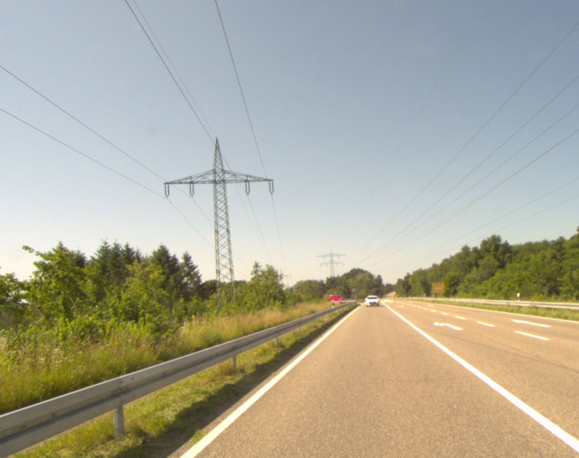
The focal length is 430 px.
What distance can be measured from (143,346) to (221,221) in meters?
53.5

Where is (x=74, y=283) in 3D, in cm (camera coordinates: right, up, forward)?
(-732, -203, 1655)

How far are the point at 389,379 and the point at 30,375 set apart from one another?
272 inches

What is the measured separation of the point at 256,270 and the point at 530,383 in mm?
52604

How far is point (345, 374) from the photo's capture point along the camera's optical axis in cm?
877

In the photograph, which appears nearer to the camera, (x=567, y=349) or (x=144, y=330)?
(x=567, y=349)

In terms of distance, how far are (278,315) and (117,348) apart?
1756cm

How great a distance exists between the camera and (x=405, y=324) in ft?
71.4

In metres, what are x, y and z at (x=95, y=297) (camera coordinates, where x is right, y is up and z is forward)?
(-10.15, -3.86, 25.16)

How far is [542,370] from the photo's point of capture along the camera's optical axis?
25.4ft

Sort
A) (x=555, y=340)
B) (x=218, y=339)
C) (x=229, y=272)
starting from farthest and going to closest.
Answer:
(x=229, y=272) → (x=218, y=339) → (x=555, y=340)

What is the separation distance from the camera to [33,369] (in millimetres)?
10268

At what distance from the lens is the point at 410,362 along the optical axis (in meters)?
9.63

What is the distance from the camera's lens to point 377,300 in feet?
190

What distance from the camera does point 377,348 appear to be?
12634 mm

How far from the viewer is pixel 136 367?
453 inches

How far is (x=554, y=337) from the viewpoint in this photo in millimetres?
12841

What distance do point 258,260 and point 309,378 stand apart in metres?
50.6

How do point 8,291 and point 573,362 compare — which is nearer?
point 573,362

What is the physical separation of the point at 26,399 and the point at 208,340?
8.34m

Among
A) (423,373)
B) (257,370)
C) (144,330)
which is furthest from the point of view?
(144,330)

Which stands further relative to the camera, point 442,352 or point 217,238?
point 217,238

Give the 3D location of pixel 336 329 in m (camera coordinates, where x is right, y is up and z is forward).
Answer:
(2.35, -4.81, 20.40)
